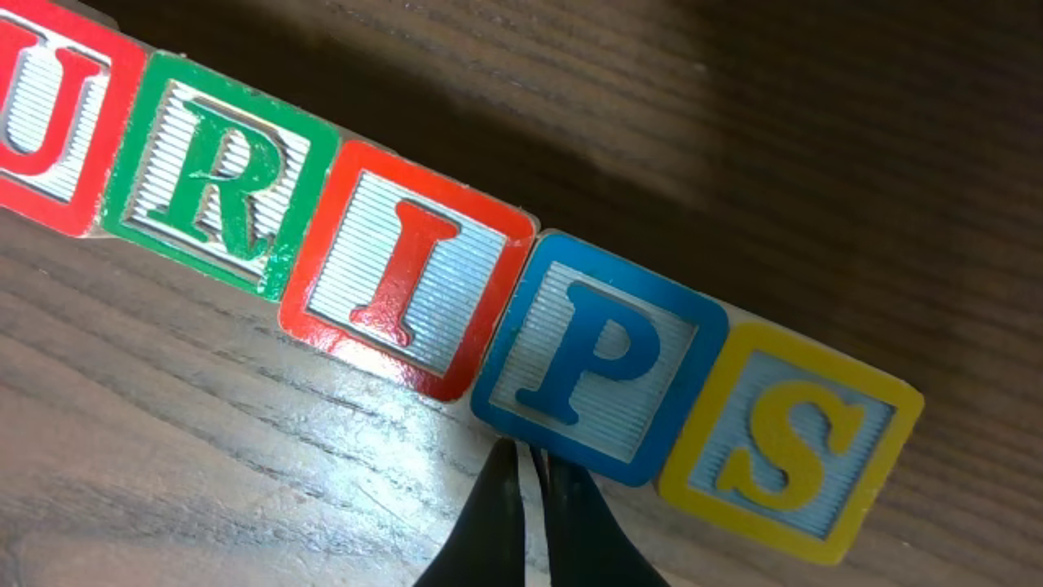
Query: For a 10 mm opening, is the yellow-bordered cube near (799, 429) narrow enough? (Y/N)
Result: N
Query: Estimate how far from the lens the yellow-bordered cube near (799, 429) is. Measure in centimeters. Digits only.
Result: 8
